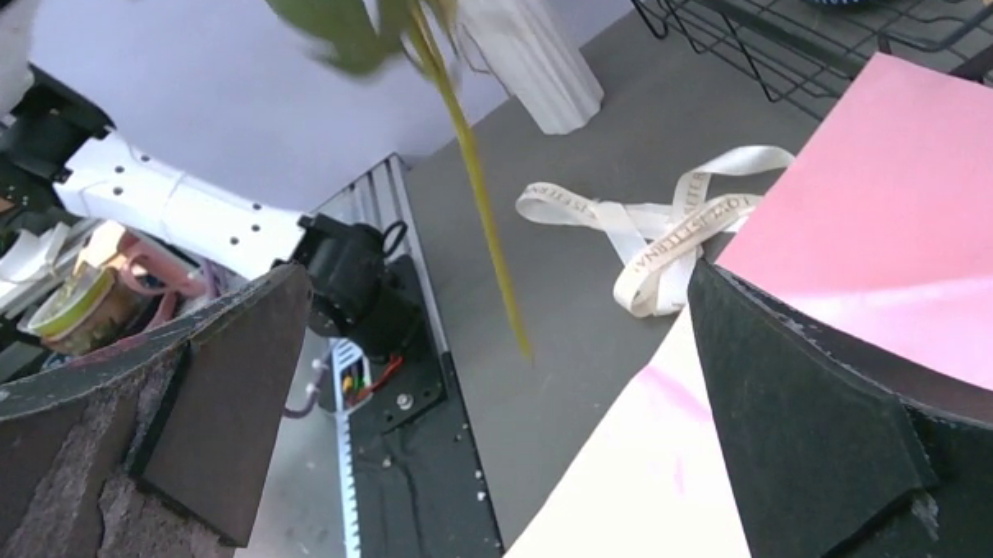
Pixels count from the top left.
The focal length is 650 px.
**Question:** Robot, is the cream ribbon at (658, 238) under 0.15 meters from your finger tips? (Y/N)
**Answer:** N

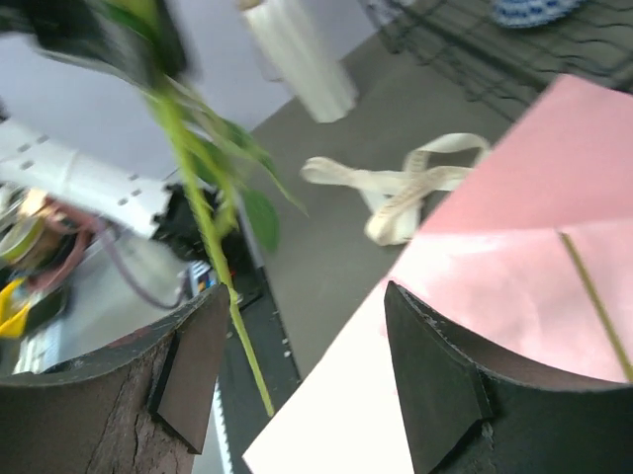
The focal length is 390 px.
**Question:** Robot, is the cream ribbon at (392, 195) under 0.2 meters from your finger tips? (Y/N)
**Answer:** N

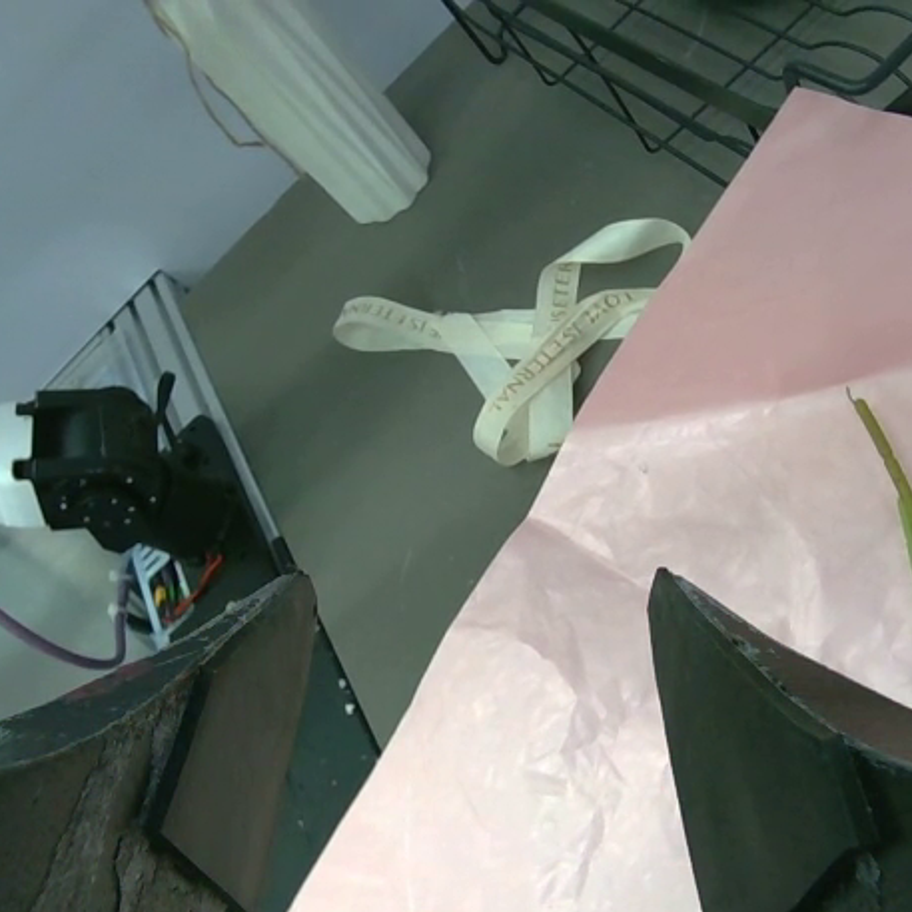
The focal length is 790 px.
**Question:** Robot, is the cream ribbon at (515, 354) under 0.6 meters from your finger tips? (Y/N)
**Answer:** Y

